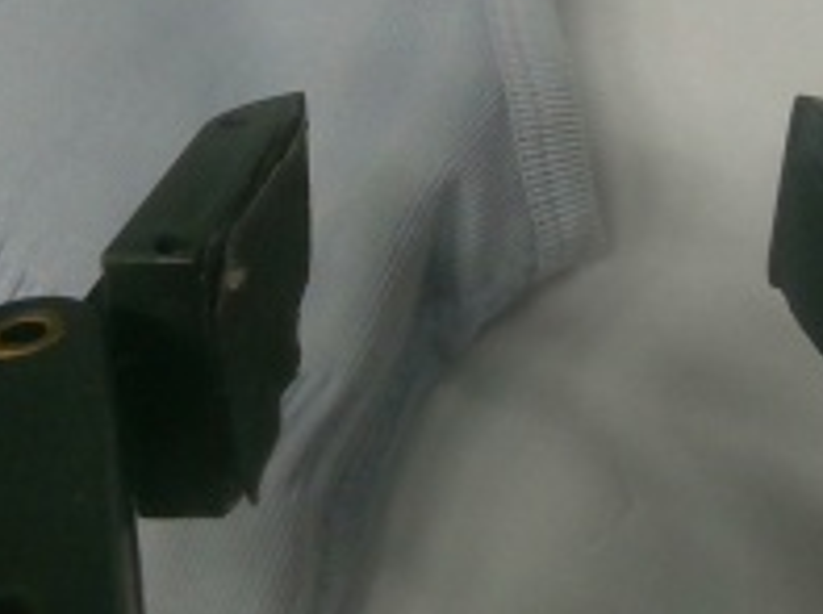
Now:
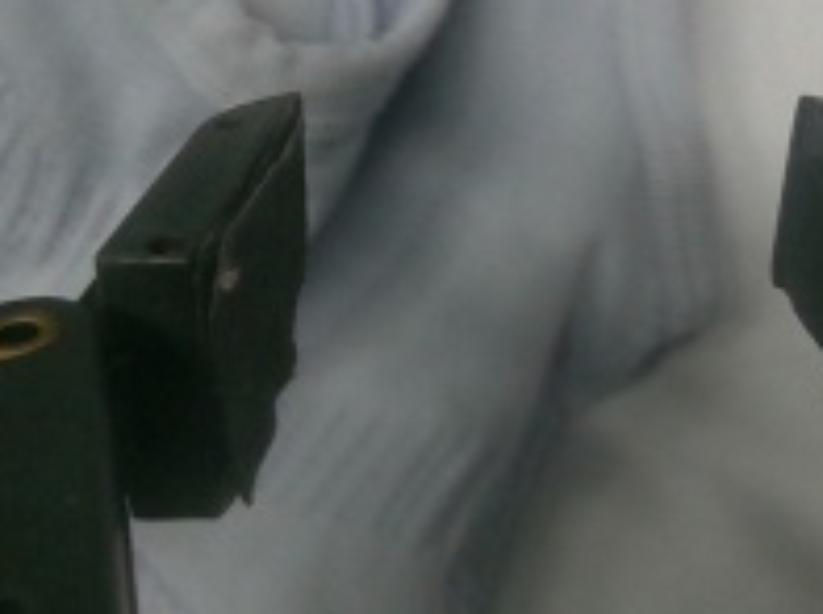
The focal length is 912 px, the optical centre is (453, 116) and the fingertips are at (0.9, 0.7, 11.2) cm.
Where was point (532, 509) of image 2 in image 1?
[410, 450]
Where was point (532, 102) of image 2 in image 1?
[393, 48]
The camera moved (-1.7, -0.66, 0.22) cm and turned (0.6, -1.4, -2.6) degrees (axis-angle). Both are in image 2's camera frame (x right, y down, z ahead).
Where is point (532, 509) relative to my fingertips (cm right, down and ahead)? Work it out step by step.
In image 1: (410, 450)
Lens distortion: small
Without the rotation = (410, 450) rotated by (-0.6, 1.4, 2.6) degrees = (417, 459)
Parallax in x = 417 − 532 = -115 px
Pixels from centre = 417 − 453 = -36 px
Depth = (focal length × move right − pixels from centre × move ahead) / parallax = (912 × (-1.7) − (-36) × 0.22) / (-115) = (-1550.4 − (-7.92)) / (-115) = -1542.48 / (-115) = 13.4 cm
Right of the camera = (x − centre x) × depth / focal length = (532 − 453) × 13.4 / 912 = 1.2 cm
Down from the camera = (y − centre y) × depth / focal length = (509 − 116) × 13.4 / 912 = 5.8 cm
From the fingertips = (right, down, depth) − fingertips = (1.2, 5.8, 13.4) − (0.9, 0.7, 11.2) = (0.3, 5.1, 2.2) cm
Would the fingertips close on that exact spot? no
